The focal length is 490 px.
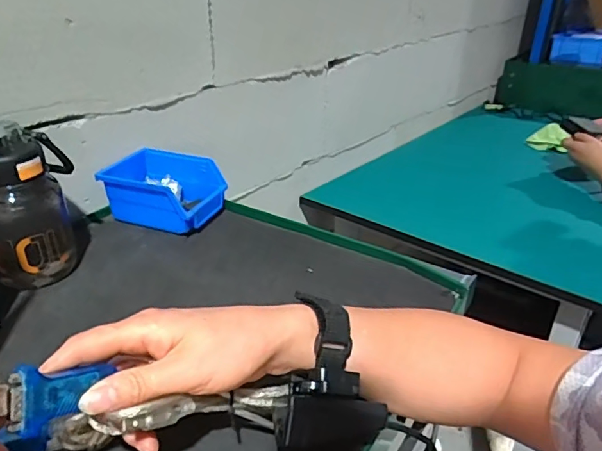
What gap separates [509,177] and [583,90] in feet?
1.754

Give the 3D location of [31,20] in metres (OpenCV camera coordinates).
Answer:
(-0.312, -0.238, 0.547)

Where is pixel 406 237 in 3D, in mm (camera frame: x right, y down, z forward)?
(190, 23, 900)

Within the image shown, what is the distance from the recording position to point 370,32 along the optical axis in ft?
3.747

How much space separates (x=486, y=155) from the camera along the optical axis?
4.003 ft

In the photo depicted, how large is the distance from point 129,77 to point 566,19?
1484 millimetres

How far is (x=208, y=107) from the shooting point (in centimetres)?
79.1

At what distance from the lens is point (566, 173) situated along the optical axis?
114.1 cm

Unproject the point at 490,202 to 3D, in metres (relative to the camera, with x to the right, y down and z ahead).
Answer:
(0.383, -0.046, 1.024)

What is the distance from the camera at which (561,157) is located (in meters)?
1.206

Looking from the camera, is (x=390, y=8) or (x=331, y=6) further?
(x=390, y=8)

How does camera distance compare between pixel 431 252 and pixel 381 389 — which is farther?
pixel 431 252

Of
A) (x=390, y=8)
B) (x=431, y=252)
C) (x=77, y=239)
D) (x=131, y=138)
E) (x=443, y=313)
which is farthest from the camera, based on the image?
(x=390, y=8)

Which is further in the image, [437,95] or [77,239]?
[437,95]

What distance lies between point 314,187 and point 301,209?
0.185ft

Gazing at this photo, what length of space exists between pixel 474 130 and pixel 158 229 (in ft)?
3.390

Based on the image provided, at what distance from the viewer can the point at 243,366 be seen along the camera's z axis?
29.4 centimetres

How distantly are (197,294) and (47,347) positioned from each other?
152mm

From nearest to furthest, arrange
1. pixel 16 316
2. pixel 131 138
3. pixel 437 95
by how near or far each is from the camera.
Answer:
pixel 16 316, pixel 131 138, pixel 437 95

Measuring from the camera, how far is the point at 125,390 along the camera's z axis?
27.3cm

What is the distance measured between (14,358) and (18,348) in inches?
0.47

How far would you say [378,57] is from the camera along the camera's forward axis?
3.571 ft

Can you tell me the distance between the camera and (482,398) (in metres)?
0.370
